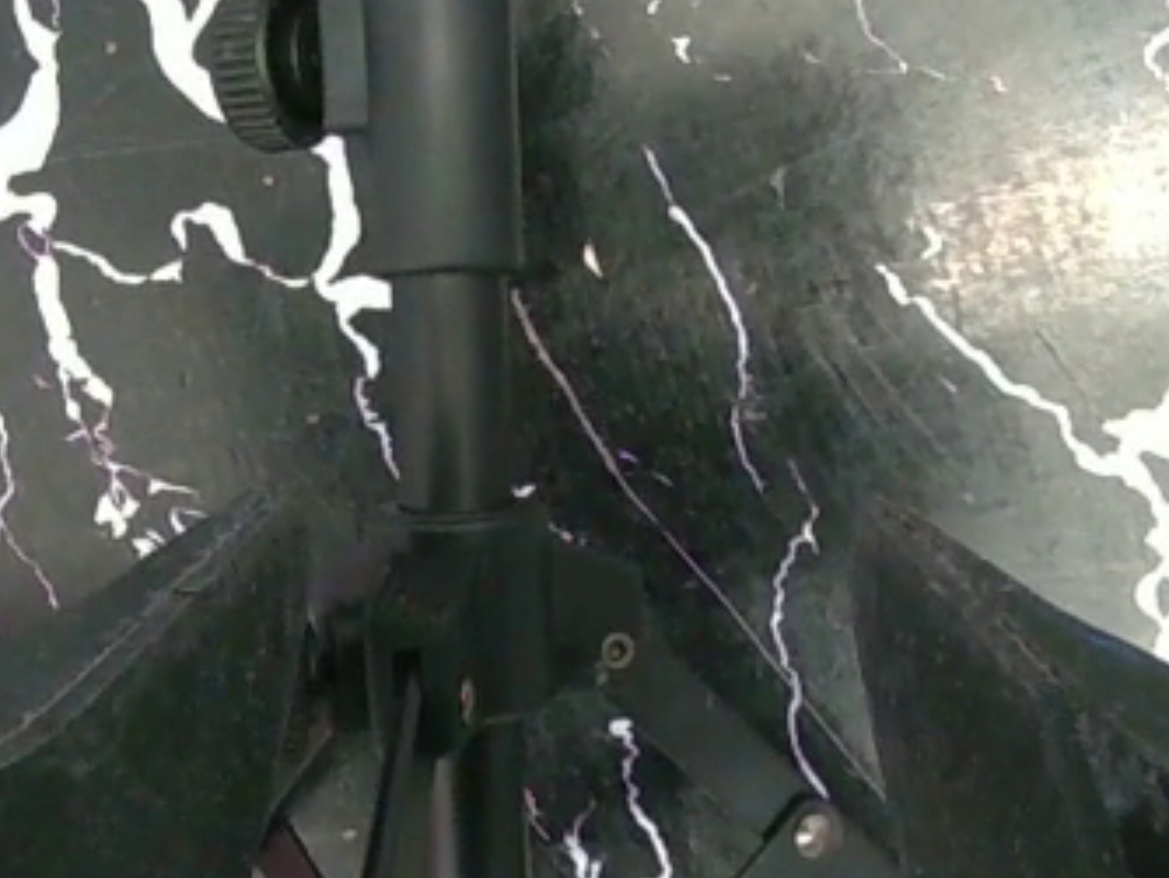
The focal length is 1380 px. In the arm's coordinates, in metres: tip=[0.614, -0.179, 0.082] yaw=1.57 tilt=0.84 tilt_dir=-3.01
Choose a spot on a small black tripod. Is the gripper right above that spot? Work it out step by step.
Small black tripod: at (460, 613)
Spot straight below the gripper: (640, 463)
Gap right in the picture ≈ -0.012 m
Gap up in the picture ≈ -0.009 m
Picture right, in the arm's axes = (cos(yaw), sin(yaw)) = (cos(1.57), sin(1.57)) = (0.001, 1.000)
Picture up, in the arm's axes = (-sin(yaw), cos(yaw)) = (-1.000, 0.001)
Move = gap right × picture right + gap up × picture up = -0.012 × (0.001, 1.000) + (-0.009) × (-1.000, 0.001) = (0.009, -0.012) m
Goal = tip + move = (0.614, -0.179) + (0.009, -0.012) = (0.623, -0.191) m
Length of the move = √(0.009² + (-0.012)²) = 0.015 m
Lined up (within 0.02 m)? 0.015 < 0.02, so yes
